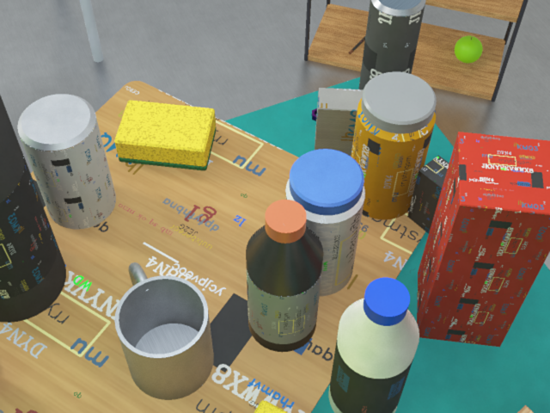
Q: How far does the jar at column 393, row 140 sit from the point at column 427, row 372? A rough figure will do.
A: 8in.
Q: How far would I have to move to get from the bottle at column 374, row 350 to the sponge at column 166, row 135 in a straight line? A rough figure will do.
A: 13in.
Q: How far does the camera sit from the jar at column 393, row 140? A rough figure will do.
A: 26in.
